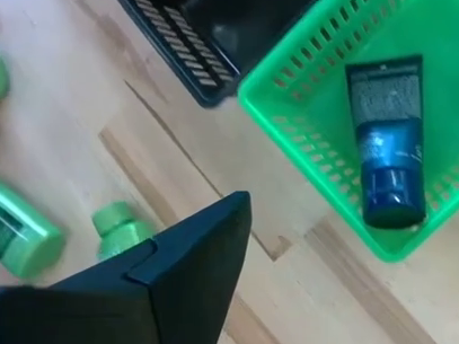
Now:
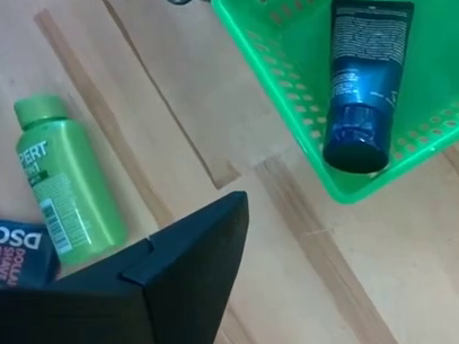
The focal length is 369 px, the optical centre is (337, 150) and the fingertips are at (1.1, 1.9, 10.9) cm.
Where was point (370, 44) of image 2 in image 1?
[387, 105]
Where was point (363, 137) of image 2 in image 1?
[397, 197]
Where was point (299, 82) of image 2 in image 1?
[330, 150]
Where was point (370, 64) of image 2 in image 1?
[391, 125]
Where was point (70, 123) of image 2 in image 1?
[138, 224]
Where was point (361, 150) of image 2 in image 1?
[398, 210]
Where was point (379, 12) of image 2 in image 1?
[391, 71]
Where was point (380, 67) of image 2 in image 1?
[400, 126]
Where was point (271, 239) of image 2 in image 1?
[331, 301]
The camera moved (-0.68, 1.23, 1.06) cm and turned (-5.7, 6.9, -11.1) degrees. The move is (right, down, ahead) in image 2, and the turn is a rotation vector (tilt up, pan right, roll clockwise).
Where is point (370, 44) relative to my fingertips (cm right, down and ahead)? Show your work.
Same point in image 1: (387, 105)
Lens distortion: small
With the camera's turn undone = (387, 105) rotated by (5.7, -6.9, 11.1) degrees = (354, 74)
Disparity in y = 74 − 44 = 30 px
Pixels from centre = 74 − 150 = -76 px
Depth = (focal length × move down − pixels from centre × move ahead) ÷ disparity = (369 × 1.23 − (-76) × 1.06) ÷ 30 = (453.87 − (-80.56)) ÷ 30 = 534.43 ÷ 30 = 17.8 cm
Right of the camera = (x − centre x) × depth ÷ focal length = (370 − 337) × 17.8 ÷ 369 = 1.6 cm
Down from the camera = (y − centre y) × depth ÷ focal length = (44 − 150) × 17.8 ÷ 369 = -5.1 cm
From the fingertips = (right, down, depth) − fingertips = (1.6, -5.1, 17.8) − (1.1, 1.9, 10.9) = (0.5, -7.0, 6.9) cm
Is that point where the fingertips would close? no
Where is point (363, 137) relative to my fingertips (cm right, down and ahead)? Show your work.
Same point in image 1: (397, 197)
Lens distortion: small
With the camera's turn undone = (397, 197) rotated by (5.7, -6.9, 11.1) degrees = (346, 166)
Disparity in y = 166 − 137 = 29 px
Pixels from centre = 166 − 150 = 16 px
Depth = (focal length × move down − pixels from centre × move ahead) ÷ disparity = (369 × 1.23 − 16 × 1.06) ÷ 29 = (453.87 − 16.96) ÷ 29 = 436.91 ÷ 29 = 15.1 cm
Right of the camera = (x − centre x) × depth ÷ focal length = (363 − 337) × 15.1 ÷ 369 = 1.1 cm
Down from the camera = (y − centre y) × depth ÷ focal length = (137 − 150) × 15.1 ÷ 369 = -0.5 cm
From the fingertips = (right, down, depth) − fingertips = (1.1, -0.5, 15.1) − (1.1, 1.9, 10.9) = (0.0, -2.4, 4.2) cm
Is that point where the fingertips would close? no
